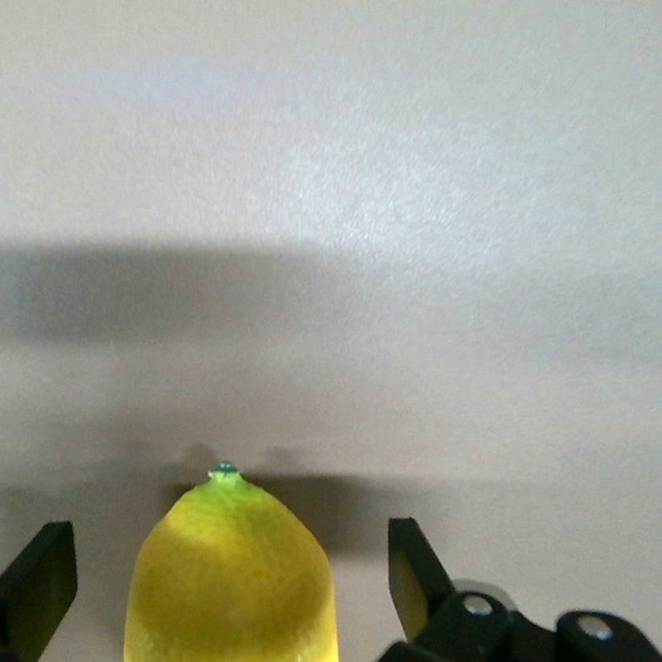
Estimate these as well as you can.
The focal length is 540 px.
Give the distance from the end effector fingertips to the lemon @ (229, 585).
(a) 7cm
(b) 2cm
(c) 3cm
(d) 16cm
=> (c) 3cm
